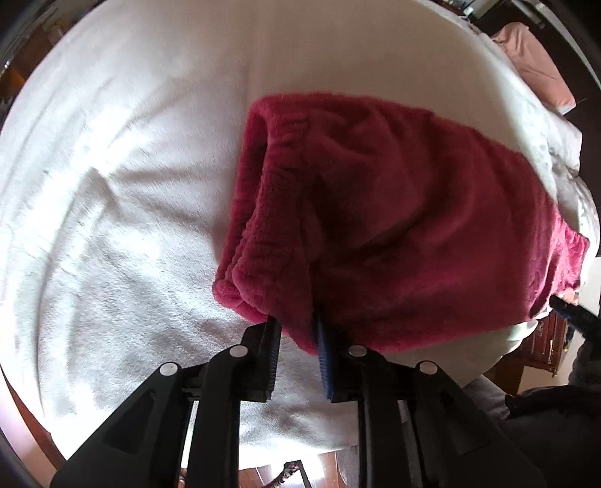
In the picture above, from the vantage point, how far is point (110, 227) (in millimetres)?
171

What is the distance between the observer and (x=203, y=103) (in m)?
0.18

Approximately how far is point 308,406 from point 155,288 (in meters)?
0.20

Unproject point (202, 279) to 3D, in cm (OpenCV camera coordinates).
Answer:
(-9.0, 2.7, 19.7)

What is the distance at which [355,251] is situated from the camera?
180 mm

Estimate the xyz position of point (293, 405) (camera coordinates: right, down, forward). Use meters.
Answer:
(-0.008, 0.170, 0.210)

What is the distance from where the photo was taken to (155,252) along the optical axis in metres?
0.18

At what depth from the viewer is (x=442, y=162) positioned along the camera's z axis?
18.6 centimetres

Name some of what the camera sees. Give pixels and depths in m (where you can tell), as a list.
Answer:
- pink pillow (537, 64)
- white bed (113, 188): 0.170 m

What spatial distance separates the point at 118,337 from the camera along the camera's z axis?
16.9 cm

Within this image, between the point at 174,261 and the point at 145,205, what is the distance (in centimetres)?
6.1

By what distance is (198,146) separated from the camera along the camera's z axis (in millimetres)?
187

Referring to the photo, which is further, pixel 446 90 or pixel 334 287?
pixel 446 90

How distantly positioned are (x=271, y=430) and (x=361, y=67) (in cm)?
46.2

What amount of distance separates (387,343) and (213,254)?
17.0 cm

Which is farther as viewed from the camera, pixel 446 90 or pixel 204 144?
pixel 446 90

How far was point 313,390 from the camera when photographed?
213 mm
